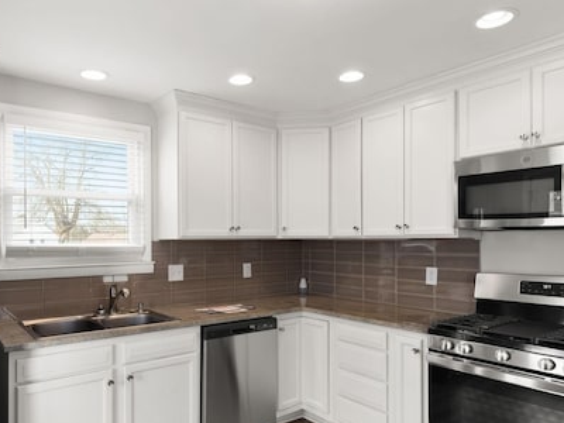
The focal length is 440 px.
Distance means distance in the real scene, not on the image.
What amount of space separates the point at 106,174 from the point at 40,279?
33.6 inches

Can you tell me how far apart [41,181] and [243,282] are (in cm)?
178

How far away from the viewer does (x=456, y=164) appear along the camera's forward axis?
278 cm

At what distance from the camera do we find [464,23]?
2.25 metres

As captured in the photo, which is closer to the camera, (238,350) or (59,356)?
(59,356)

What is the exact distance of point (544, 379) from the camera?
6.84ft

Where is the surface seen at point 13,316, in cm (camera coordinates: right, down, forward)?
(-166, 64, 248)

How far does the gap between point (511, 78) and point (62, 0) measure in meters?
2.30

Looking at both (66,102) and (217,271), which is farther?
(217,271)

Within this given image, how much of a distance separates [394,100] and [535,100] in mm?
880

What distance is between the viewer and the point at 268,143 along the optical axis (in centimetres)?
359

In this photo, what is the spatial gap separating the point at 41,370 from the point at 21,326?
1.30ft

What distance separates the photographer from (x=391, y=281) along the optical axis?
138 inches

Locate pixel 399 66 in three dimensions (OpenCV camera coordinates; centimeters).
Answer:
(67, -84, 276)

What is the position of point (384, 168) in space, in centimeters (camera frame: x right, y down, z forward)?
(69, -29, 321)

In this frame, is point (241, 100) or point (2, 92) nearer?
point (2, 92)

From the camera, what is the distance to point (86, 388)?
220 centimetres

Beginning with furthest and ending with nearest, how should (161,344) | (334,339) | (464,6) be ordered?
(334,339)
(161,344)
(464,6)

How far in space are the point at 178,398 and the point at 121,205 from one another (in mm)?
1401

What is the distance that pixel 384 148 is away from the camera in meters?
3.22

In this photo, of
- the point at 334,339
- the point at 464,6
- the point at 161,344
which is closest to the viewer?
the point at 464,6

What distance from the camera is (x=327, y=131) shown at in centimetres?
361

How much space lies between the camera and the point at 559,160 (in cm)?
239
